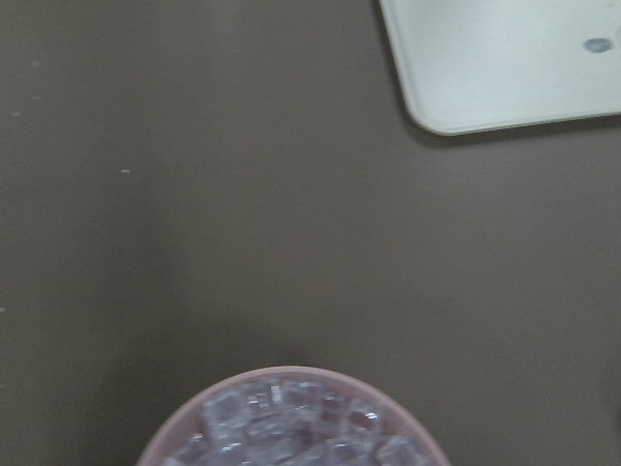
<question>Tell me how far into the scene the spot at pixel (577, 421) sits, measured from the camera. [metres] Roughly is fine.</question>
<answer>0.37</answer>
<question>Can you tell me which is farther away, the spot at pixel (93, 301) or the spot at pixel (215, 428)?</question>
<answer>spot at pixel (93, 301)</answer>
<question>So how far away from us is the spot at pixel (201, 179) in this picture (metres)? Roughly is fine.</question>
<answer>0.42</answer>
<question>How far into the scene is the spot at pixel (54, 286), counting from the camera (metres)? Roughly is fine.</question>
<answer>0.39</answer>
<question>the depth at the spot at pixel (579, 409) (metres)? Roughly is fine.</question>
<answer>0.38</answer>
<question>Report the depth value at the spot at pixel (619, 292). [metres] Roughly is fine.</question>
<answer>0.41</answer>
